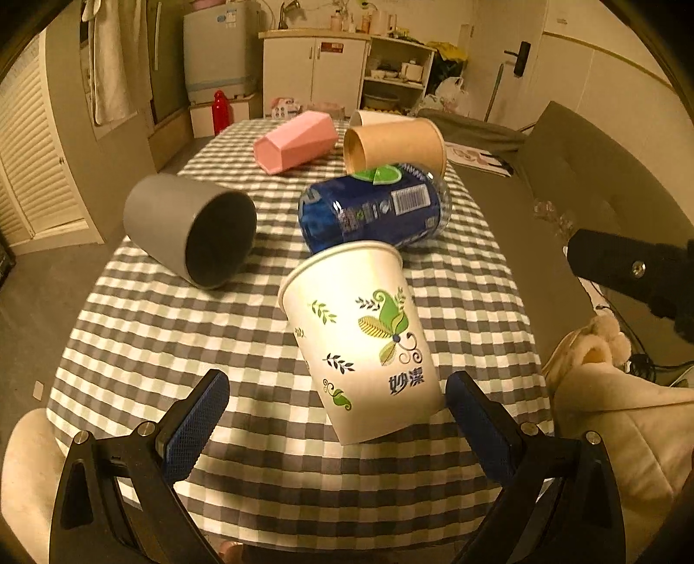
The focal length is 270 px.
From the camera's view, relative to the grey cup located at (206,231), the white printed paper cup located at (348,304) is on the right.
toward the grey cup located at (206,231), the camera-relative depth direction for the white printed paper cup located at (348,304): farther
